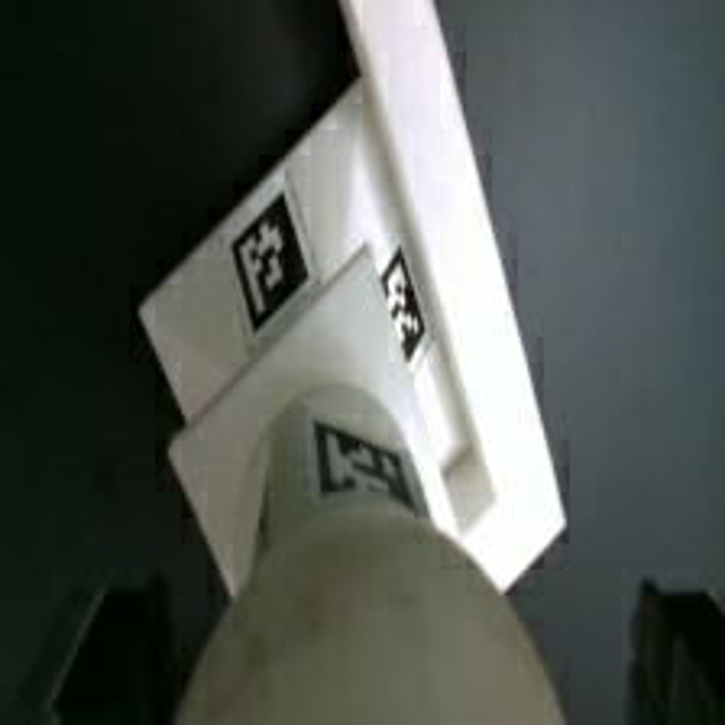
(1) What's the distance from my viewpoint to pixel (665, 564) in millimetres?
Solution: 231 mm
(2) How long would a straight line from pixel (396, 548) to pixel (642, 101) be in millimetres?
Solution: 176 mm
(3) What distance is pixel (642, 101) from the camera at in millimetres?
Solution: 191 mm
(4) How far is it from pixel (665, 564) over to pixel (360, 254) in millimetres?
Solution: 186 mm
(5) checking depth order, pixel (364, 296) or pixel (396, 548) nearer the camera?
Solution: pixel (396, 548)
